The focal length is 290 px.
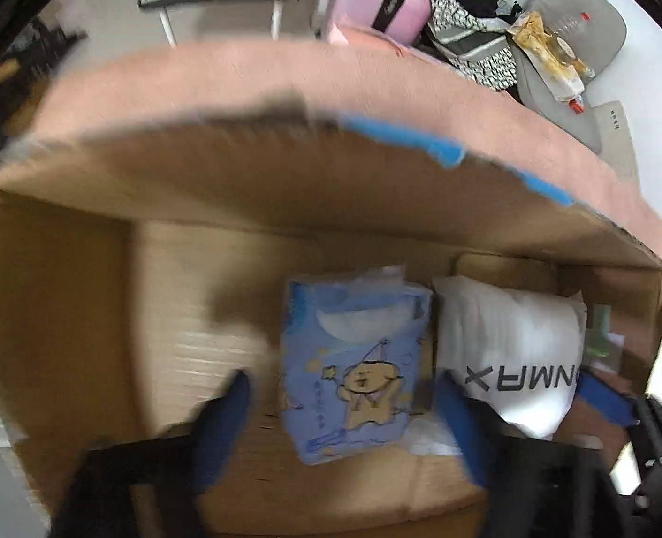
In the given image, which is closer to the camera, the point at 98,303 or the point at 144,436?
the point at 98,303

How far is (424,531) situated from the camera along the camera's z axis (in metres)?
0.16

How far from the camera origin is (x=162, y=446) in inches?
2.45

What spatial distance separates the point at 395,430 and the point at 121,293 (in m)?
0.17

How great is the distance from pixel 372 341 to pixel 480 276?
9.1cm

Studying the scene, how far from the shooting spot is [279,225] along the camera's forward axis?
5.61 inches

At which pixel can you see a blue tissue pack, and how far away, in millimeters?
[356, 369], 134 millimeters

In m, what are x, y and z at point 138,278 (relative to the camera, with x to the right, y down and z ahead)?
(-0.107, 0.003, 0.135)

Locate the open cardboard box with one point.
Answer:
(105, 303)

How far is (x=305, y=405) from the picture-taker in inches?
4.96

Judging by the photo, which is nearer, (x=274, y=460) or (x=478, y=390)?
(x=478, y=390)

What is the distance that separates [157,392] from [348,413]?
11.6 cm

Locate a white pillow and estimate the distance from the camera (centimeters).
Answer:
(509, 350), 12.0 centimeters

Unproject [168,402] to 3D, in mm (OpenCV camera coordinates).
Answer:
(-101, 79, 142)

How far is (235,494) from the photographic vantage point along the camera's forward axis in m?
0.15

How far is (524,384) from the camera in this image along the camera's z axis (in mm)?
119

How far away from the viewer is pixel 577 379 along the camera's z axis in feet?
0.41

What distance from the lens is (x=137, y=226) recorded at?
5.20 inches

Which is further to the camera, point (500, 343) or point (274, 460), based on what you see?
point (274, 460)

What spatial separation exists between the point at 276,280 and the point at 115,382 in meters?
0.11
